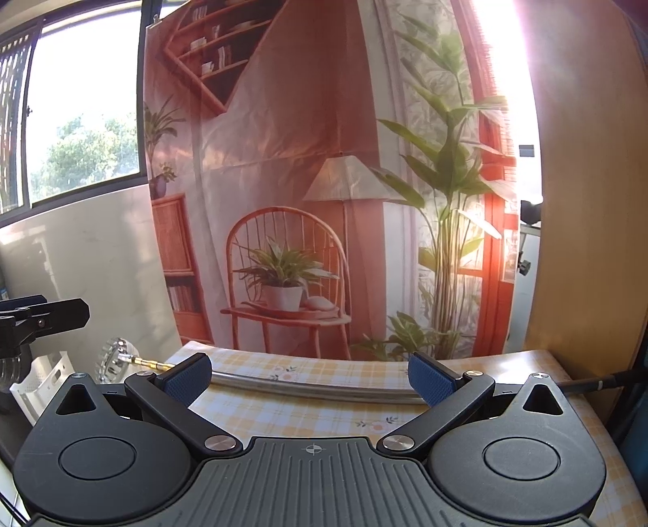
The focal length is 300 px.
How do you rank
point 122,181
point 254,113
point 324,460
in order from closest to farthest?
point 324,460 → point 254,113 → point 122,181

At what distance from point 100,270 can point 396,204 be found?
4.247ft

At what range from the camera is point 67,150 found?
1.101 meters

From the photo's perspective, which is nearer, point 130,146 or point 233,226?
point 233,226

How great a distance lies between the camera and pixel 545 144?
0.456 m

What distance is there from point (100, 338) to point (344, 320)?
3.908ft

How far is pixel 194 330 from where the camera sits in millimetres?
1149

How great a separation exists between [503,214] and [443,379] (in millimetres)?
776

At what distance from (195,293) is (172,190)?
1.284 ft

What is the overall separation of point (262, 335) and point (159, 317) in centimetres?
65.3

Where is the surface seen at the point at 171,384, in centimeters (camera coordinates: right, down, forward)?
(-4.9, 3.6, 9.6)

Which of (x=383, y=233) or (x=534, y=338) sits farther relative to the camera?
(x=383, y=233)

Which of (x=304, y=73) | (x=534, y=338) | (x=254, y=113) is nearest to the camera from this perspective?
(x=534, y=338)

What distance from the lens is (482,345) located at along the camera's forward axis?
79.6 cm

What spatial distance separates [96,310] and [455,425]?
5.140 ft

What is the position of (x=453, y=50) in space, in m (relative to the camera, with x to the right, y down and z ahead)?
(0.384, -0.626, 0.564)

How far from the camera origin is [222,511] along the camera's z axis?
0.038 meters

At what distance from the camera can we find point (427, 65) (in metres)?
0.607

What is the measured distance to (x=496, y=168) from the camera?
0.644 meters

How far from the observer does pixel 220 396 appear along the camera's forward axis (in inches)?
21.76

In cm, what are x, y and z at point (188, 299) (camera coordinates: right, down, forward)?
(-47.2, 6.0, 110.6)

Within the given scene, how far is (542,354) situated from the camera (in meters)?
0.529

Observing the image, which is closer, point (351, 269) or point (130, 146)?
point (351, 269)
